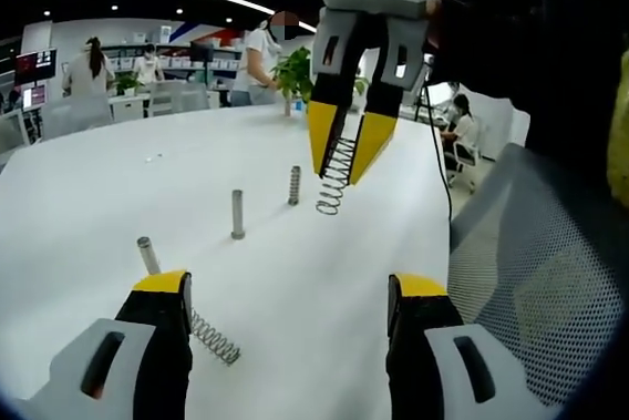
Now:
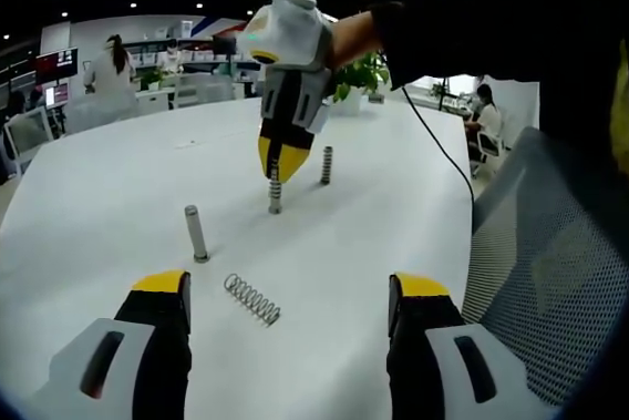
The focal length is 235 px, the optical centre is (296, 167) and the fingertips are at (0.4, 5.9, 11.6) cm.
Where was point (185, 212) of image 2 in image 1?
[138, 244]
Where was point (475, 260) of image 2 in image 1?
[453, 284]
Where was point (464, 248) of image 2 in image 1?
[443, 268]
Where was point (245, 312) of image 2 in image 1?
[204, 351]
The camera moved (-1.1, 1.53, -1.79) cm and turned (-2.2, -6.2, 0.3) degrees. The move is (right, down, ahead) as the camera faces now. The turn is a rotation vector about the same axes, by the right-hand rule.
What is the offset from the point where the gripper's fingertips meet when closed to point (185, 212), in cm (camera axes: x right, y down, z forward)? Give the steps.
Same point in image 1: (138, 244)
Lens distortion: too large to triangulate
Depth: about 18.0 cm
Right of the camera: about -9.3 cm
Down from the camera: about 3.8 cm
Offset = (right, down, depth) - fingertips = (-9.3, 3.8, 18.0) - (0.4, 5.9, 11.6) = (-9.7, -2.1, 6.4) cm
Would closing now pinch that exact spot? no
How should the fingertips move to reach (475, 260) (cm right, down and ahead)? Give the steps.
Same point in image 1: (453, 284)
Lens distortion: too large to triangulate
Depth: about 20.8 cm
Right of the camera: about 22.0 cm
Down from the camera: about 11.5 cm
Offset = (right, down, depth) - fingertips = (22.0, 11.5, 20.8) - (0.4, 5.9, 11.6) = (21.6, 5.6, 9.2) cm
Would closing now pinch that exact spot? no
